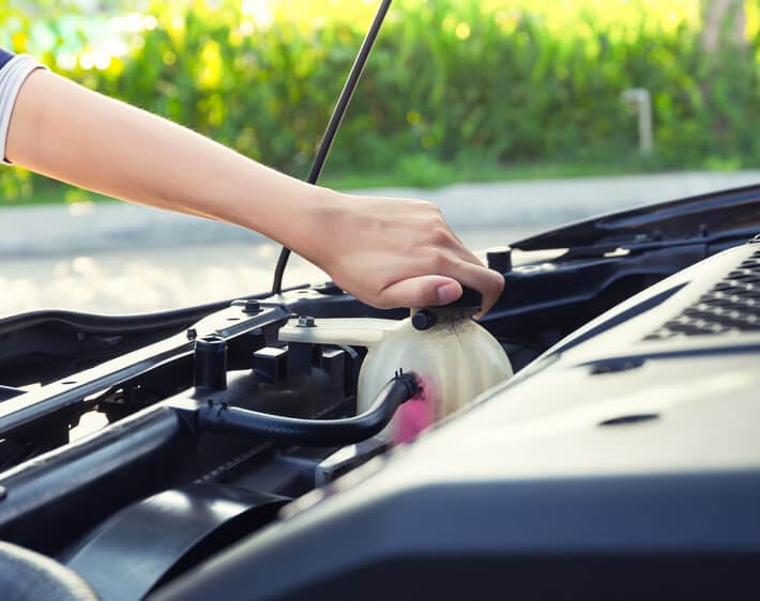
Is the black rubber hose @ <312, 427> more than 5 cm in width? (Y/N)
N
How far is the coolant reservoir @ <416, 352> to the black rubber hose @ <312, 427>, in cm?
15.0 cm
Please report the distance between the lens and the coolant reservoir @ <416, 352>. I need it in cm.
137.0 cm
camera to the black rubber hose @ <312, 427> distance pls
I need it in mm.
1254 mm
